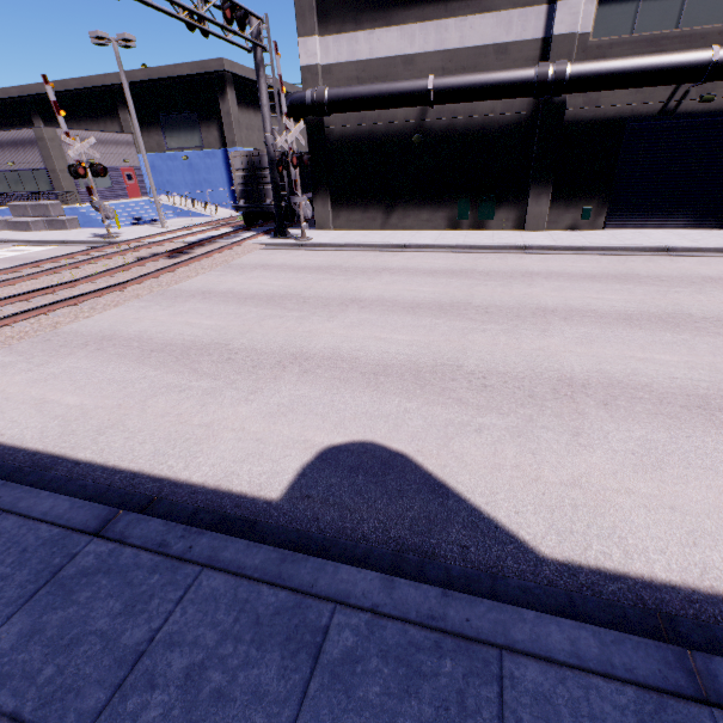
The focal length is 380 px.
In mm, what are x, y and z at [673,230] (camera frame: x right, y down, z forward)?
(14221, -5970, 17394)

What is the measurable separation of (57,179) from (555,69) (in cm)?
3272

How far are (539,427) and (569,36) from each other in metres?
17.9

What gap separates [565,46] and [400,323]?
15130 millimetres

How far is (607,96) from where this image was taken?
1592 cm

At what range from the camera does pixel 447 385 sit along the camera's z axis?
21.4ft

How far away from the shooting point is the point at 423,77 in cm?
1744

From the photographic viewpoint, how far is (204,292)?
12.4m

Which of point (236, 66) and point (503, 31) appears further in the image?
point (236, 66)

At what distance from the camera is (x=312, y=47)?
18.0 meters

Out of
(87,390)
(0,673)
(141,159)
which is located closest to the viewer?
(0,673)

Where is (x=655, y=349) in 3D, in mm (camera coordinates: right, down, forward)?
(5716, -224, 7386)

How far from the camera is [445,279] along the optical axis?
41.3 feet

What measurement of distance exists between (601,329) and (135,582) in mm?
9219

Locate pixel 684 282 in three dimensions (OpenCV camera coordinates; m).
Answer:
(9.44, -2.29, 11.14)

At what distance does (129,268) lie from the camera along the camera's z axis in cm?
1543

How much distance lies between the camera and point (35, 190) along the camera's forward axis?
29869 millimetres

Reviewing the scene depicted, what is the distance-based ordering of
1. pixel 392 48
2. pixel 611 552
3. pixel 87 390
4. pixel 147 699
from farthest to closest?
pixel 392 48 > pixel 87 390 > pixel 611 552 > pixel 147 699

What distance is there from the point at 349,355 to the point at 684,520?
18.1ft

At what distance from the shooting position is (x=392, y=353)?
7.75 m

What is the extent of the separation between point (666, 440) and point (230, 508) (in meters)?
5.60

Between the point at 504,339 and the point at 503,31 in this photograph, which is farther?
the point at 503,31
